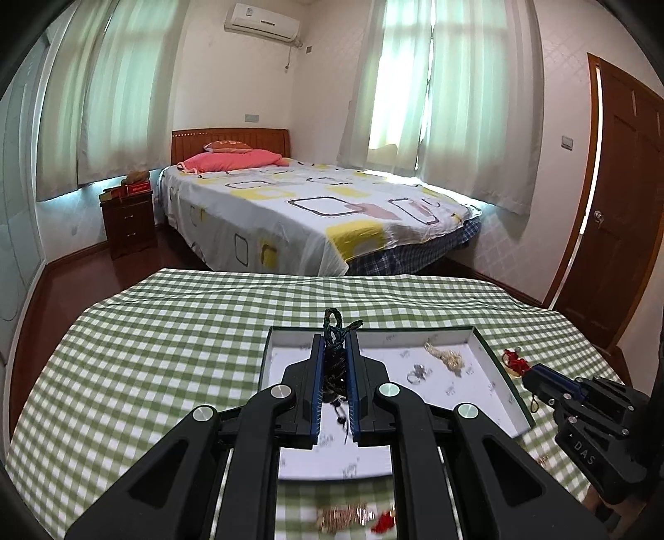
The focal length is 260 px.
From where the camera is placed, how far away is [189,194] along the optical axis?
47.79 inches

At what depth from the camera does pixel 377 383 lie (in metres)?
0.08

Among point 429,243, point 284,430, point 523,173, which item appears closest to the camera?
point 284,430

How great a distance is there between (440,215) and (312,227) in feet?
2.80

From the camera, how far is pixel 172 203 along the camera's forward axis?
1.46 metres

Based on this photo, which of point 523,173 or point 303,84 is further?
point 303,84

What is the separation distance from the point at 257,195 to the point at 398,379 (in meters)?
0.82

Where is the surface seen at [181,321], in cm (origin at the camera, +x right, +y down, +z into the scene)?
(-25.7, 7.2, 36.7)

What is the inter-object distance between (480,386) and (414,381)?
0.11m

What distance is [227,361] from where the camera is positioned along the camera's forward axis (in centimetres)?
31.7

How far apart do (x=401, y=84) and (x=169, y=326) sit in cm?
211.6

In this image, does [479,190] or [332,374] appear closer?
[332,374]

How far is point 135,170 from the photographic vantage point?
149.6 cm

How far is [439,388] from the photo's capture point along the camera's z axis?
1.005ft

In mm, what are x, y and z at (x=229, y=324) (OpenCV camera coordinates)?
(-171, 75, 382)

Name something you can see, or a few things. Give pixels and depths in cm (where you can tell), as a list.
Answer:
- green tray [504,386]: 28.1 cm
- door [613,232]
- ring [417,371]
- small red charm [384,521]
- bed [316,207]: 79.0 cm
- gold chain [345,517]

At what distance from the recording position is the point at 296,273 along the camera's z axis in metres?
0.69

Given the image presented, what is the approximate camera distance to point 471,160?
1386 millimetres
